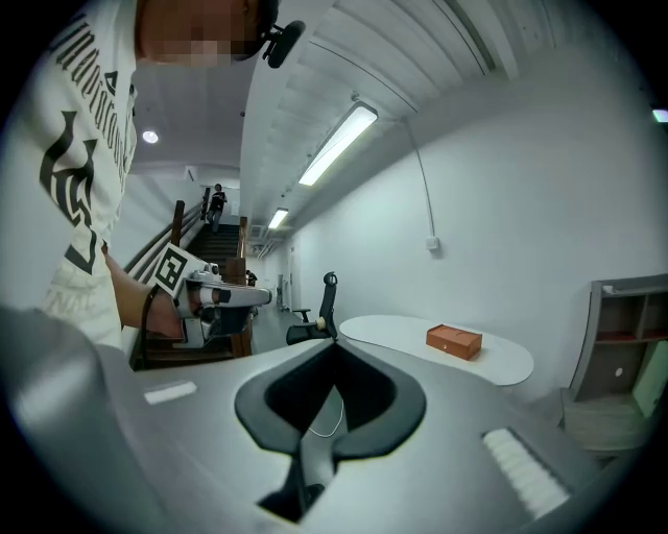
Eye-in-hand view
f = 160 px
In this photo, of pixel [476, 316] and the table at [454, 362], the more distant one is pixel [476, 316].
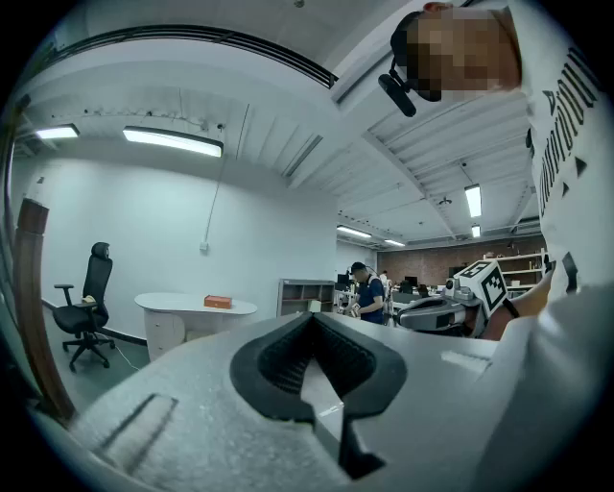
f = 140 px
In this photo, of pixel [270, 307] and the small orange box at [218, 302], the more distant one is pixel [270, 307].
